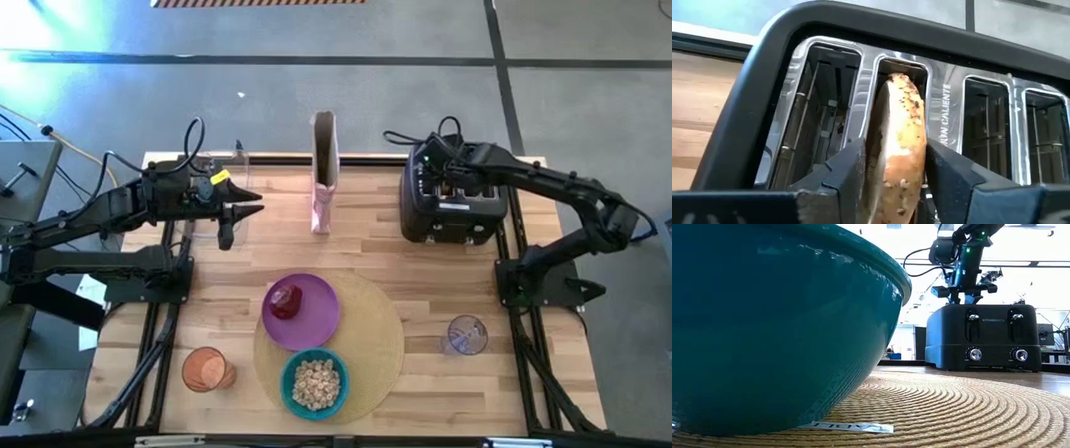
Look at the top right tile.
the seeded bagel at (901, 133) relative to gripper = 0.001m to the right, 0.014m up, 0.012m back
